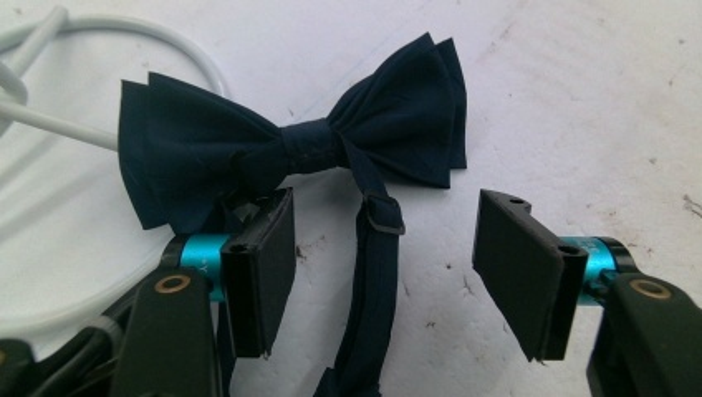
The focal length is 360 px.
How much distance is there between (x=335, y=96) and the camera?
15.4cm

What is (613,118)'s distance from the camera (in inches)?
5.89

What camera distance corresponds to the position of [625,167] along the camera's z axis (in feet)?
0.46

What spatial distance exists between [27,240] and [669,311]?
185 mm

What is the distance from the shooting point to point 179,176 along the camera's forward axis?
0.11 m

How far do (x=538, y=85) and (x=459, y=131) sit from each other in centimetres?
5.2

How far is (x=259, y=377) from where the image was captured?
0.373 feet

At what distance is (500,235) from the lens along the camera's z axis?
8.7 centimetres

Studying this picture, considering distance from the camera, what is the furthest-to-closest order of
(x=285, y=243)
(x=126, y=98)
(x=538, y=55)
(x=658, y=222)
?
(x=538, y=55) > (x=658, y=222) > (x=126, y=98) > (x=285, y=243)

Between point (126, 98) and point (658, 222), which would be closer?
point (126, 98)

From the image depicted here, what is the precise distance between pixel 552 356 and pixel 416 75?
0.09 metres

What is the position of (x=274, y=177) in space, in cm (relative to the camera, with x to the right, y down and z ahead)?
(-2.2, -0.6, 10.2)

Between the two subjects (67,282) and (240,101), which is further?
(240,101)

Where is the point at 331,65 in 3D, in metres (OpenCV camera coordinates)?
(-0.009, -0.059, 0.160)

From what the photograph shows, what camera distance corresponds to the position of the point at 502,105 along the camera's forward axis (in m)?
0.15

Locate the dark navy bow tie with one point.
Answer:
(290, 153)

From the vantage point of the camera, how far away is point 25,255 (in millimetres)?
128

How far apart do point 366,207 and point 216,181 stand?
0.05 meters
